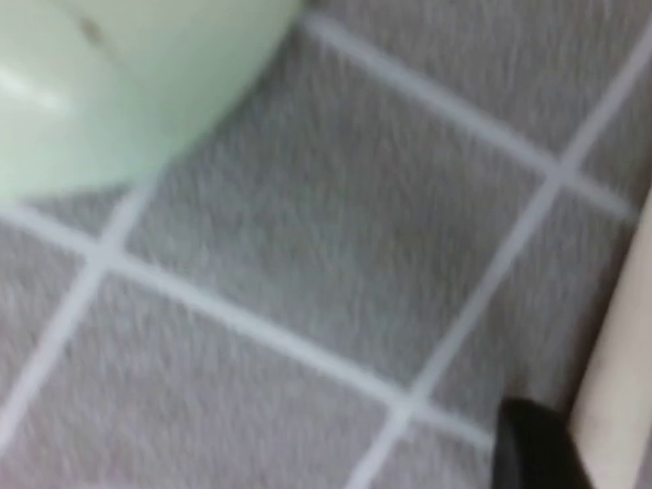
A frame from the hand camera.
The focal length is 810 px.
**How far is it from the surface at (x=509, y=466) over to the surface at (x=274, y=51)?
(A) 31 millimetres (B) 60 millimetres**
B

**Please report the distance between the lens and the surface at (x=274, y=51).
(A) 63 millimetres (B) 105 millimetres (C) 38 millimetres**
B

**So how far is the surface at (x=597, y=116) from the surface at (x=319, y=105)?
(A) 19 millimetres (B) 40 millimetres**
B

